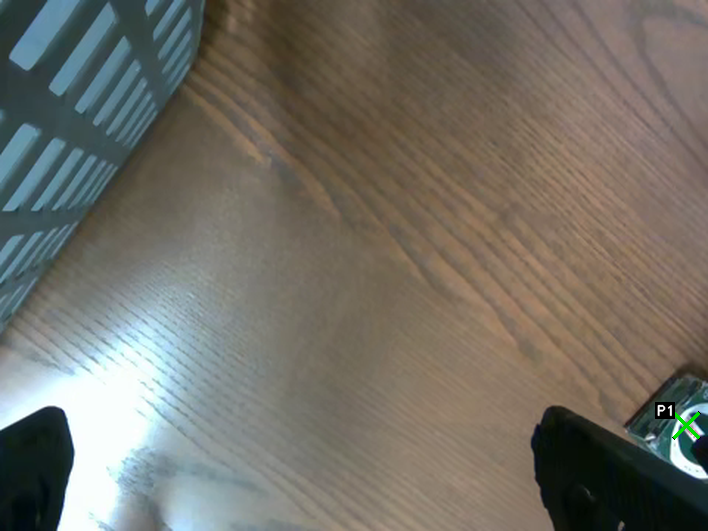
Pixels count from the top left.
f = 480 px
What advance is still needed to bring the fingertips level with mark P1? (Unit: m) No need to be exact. 0.19
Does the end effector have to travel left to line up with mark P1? no
